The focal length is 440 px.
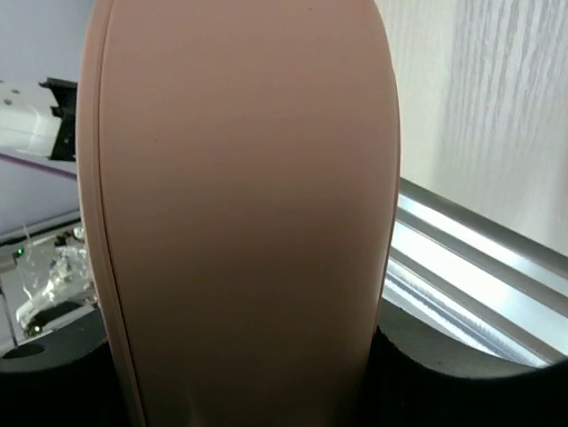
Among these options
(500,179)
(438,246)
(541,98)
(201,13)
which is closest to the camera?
(201,13)

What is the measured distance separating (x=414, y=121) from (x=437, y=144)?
0.056 ft

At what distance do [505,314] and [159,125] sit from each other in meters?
0.211

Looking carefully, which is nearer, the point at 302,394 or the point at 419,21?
the point at 302,394

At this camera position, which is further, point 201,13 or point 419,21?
point 419,21

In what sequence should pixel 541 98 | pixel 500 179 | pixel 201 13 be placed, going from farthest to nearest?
1. pixel 500 179
2. pixel 541 98
3. pixel 201 13

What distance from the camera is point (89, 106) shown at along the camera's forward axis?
2.58 inches

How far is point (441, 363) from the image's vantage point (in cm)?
7.5

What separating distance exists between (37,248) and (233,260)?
0.834 meters

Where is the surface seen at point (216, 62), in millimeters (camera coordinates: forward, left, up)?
(67, 11, 24)

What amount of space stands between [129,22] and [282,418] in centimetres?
7.9

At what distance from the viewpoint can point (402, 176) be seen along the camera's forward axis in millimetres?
248

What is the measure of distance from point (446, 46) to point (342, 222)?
0.156 metres

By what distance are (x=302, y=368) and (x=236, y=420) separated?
0.017 metres

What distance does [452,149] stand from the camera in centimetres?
21.3

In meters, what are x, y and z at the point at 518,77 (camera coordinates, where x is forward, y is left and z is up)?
(0.174, -0.093, 0.054)

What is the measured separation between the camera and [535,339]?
0.701 feet

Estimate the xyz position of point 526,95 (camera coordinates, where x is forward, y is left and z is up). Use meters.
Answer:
(0.174, -0.096, 0.047)

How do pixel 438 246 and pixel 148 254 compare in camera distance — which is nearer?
pixel 148 254

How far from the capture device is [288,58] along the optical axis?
69 millimetres

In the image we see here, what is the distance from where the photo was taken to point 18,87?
0.409m

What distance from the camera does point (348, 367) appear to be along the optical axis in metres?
0.087

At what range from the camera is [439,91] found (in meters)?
0.207
